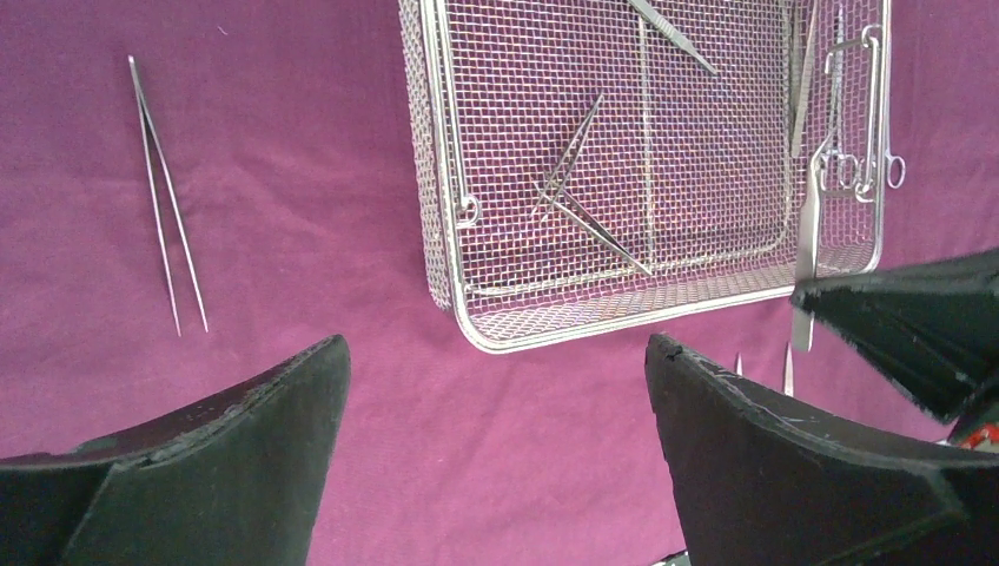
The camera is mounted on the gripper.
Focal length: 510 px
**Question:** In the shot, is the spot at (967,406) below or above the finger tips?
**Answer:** Below

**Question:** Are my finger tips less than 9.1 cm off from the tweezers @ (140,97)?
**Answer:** No

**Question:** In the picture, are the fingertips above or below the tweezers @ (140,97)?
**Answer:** Below

